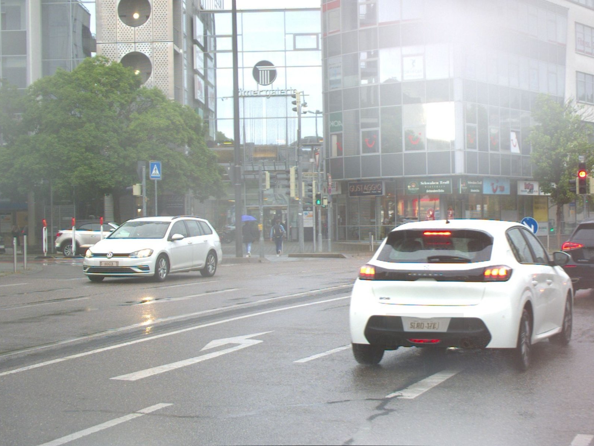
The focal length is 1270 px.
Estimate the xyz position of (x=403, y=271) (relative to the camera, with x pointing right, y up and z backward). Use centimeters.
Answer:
(98, -44, -1176)

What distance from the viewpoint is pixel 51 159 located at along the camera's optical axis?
219 ft

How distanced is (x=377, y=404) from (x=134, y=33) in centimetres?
6722

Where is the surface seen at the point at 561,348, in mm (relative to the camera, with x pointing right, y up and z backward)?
(2931, -1383, -14070)

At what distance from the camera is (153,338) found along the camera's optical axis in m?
15.4

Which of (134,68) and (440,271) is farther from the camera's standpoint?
(134,68)

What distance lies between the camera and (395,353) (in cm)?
1191

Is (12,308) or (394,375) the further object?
(12,308)

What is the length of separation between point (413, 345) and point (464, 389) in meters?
0.60

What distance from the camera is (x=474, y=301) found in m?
11.5

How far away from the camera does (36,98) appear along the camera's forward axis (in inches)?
2855

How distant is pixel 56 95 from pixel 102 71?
13.6ft

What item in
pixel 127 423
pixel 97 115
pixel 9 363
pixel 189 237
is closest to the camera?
pixel 127 423

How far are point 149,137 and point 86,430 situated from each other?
60.4 m

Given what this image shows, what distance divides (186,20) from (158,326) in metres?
63.9

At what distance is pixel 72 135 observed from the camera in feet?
223

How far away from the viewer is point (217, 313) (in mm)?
19127

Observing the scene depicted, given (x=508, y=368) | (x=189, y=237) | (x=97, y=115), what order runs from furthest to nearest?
(x=97, y=115), (x=189, y=237), (x=508, y=368)

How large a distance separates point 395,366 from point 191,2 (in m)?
69.3

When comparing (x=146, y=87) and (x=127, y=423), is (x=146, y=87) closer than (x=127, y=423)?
No

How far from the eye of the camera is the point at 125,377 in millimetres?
11739

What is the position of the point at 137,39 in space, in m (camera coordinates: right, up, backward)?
(-9.62, 10.95, -76.70)

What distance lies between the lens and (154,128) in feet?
225
